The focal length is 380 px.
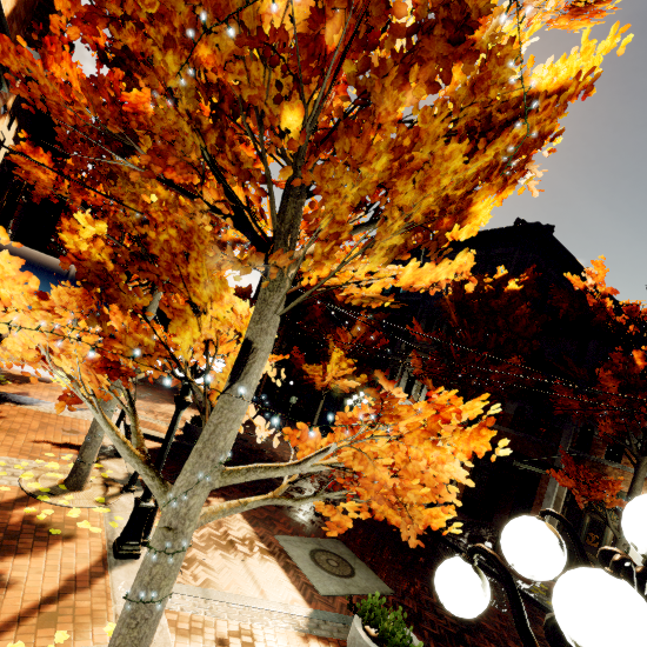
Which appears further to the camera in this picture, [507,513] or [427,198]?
[507,513]

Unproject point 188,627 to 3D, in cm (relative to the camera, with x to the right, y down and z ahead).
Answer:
(-180, 406, 477)

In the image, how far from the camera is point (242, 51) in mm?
2555

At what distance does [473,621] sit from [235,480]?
8161 millimetres

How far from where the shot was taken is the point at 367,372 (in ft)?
76.1

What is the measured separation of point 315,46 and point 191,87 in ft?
3.42

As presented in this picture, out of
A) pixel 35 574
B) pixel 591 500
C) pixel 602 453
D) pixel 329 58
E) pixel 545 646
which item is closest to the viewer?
pixel 329 58

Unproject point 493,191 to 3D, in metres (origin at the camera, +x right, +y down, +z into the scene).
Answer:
(1.44, -1.12, 3.34)

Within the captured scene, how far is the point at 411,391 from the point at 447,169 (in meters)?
20.2

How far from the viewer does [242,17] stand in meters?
2.45

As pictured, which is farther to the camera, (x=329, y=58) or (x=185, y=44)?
(x=185, y=44)

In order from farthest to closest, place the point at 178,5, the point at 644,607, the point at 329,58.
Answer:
the point at 178,5
the point at 329,58
the point at 644,607

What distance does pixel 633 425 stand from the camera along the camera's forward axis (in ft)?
35.3

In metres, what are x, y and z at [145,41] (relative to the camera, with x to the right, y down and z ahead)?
(-1.30, -2.04, 2.75)

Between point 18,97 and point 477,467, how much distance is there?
66.1ft

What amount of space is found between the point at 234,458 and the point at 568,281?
20277mm

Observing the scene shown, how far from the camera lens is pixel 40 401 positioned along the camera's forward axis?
11380 millimetres

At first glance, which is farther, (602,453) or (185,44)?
(602,453)

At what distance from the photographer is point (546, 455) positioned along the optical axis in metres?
15.7

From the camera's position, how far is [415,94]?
2.19 meters

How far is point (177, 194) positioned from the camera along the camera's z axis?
6.68 meters

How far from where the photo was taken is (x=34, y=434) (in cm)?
890

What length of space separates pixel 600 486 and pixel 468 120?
35.7 feet
